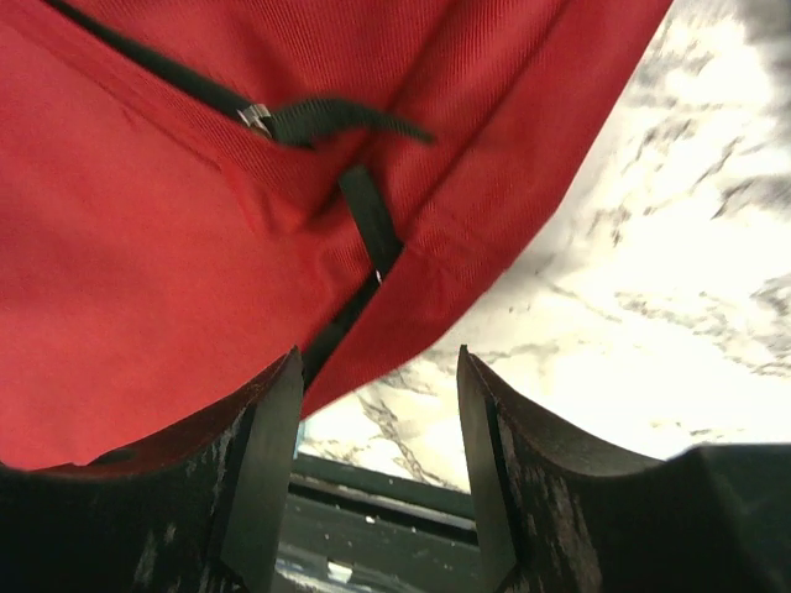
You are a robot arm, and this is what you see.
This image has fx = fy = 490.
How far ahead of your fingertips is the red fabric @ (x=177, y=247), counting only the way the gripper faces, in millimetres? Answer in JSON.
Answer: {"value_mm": 58}
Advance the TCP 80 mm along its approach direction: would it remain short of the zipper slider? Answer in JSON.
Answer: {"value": false}
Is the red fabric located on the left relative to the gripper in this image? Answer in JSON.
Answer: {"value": true}
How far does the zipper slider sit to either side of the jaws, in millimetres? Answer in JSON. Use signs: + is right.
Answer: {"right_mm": -32}
